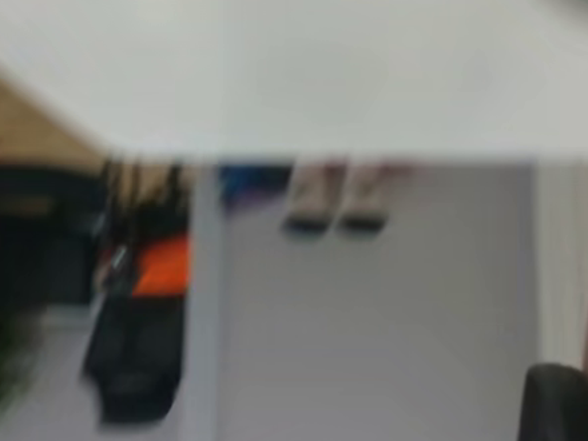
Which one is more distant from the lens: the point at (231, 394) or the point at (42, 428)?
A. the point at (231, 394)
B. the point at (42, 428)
B
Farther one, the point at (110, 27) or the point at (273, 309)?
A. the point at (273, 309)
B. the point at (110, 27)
A
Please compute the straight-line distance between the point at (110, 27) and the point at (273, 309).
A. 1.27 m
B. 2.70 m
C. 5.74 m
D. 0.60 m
A
